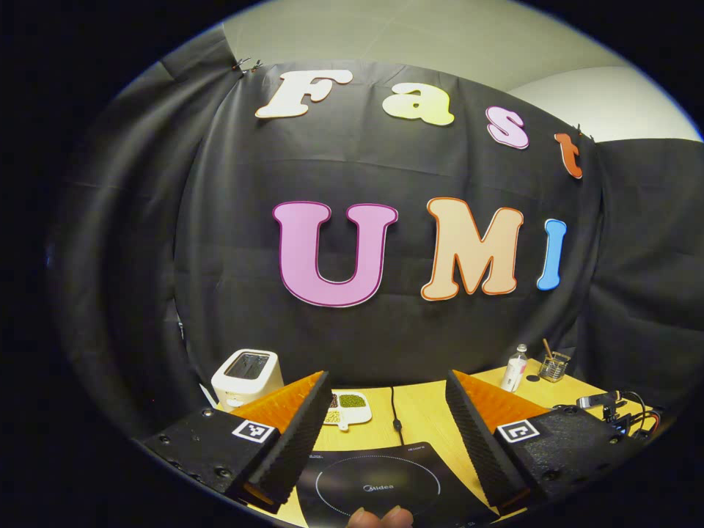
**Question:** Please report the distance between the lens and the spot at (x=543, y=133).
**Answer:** 54.1 cm

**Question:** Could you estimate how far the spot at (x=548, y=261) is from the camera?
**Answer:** 58.5 cm

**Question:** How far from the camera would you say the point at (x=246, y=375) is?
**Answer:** 39.5 cm

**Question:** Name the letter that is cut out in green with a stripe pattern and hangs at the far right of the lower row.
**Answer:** The letter there is a blue I, with no stripes.

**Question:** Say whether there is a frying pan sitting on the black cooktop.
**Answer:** No, there is no frying pan on the cooktop.

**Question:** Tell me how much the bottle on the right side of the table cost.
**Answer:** The photo can't show what the bottle cost, so I can't tell.

